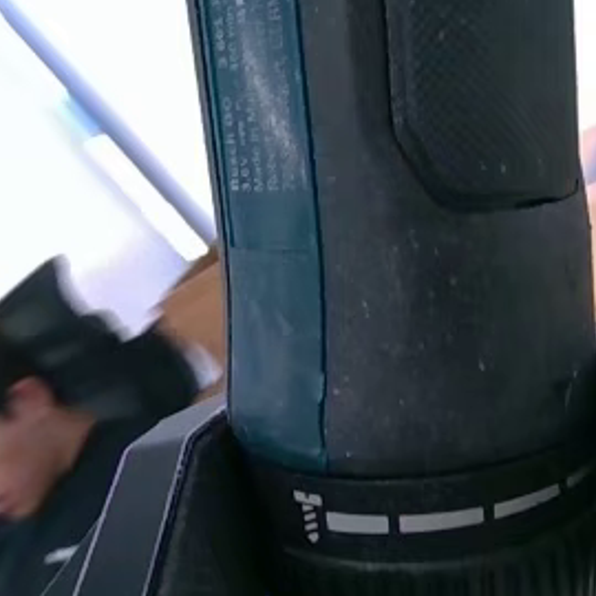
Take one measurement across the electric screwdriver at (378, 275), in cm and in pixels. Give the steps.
Physical span ≈ 3.4 cm
Endpoints: (225, 285), (590, 262)
Span in pixels = √((590 - 225)² + (285 - 262)²) = 366 px
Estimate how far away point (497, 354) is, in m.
0.075
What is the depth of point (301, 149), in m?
0.071
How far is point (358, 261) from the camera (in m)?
0.072
